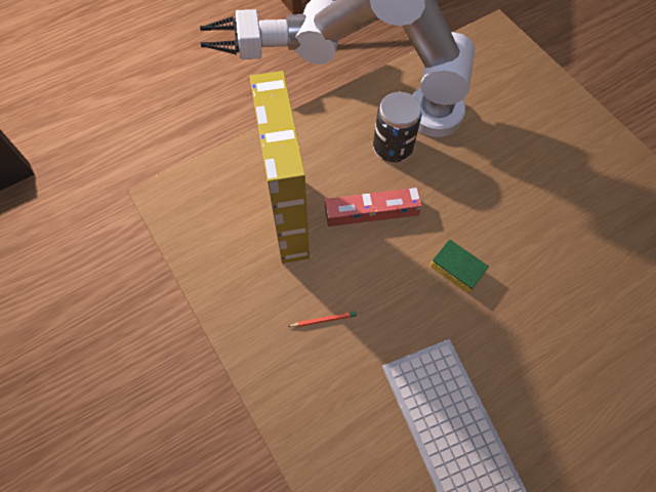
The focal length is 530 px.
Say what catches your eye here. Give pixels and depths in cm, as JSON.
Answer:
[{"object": "box", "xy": [372, 207], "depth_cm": 101.6}, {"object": "jar", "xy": [397, 126], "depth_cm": 99.8}, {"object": "pencil", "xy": [324, 319], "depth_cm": 94.9}]

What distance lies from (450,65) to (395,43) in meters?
1.221

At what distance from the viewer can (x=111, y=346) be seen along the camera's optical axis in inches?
61.83

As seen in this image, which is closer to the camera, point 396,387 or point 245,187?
point 396,387

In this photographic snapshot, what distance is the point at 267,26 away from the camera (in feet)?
3.623

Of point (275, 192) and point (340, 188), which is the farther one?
point (340, 188)

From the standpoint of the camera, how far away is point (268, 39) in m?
1.112

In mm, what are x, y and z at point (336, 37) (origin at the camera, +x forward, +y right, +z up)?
(1075, 18, 424)

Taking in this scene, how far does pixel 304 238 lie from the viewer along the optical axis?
0.925 m

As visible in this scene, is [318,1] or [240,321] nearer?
[240,321]

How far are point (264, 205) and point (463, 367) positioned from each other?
0.485m

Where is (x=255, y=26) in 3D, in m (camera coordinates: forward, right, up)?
(1.099, -0.150, 0.456)

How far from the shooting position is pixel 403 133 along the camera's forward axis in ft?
3.320

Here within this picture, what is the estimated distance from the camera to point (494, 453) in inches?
33.34

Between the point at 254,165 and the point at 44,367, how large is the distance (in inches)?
37.83

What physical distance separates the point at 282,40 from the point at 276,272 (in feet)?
1.637

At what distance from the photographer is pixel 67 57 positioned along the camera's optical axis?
205.6cm

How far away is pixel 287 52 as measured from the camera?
2078 mm
